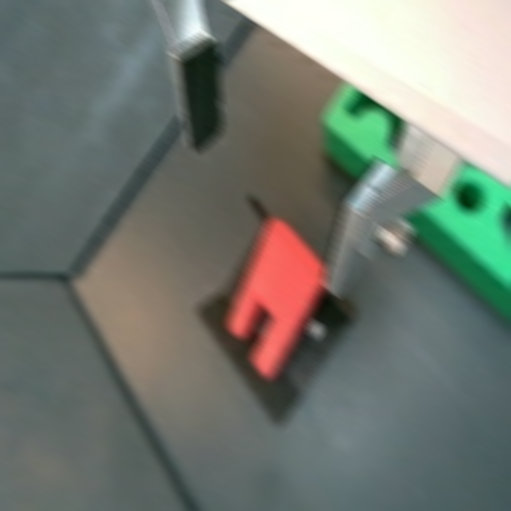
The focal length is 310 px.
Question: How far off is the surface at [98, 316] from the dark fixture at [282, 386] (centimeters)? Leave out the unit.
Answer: 24.7

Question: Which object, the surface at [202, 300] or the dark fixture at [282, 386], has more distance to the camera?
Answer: surface at [202, 300]

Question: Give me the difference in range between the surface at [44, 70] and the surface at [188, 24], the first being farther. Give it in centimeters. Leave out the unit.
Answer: 22.4

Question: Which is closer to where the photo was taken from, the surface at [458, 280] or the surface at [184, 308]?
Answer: surface at [458, 280]

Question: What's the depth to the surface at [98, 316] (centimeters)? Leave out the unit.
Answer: 39.9

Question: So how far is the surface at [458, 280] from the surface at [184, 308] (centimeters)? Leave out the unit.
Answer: 28.8

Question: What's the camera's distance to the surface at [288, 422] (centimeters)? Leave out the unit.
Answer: 31.7

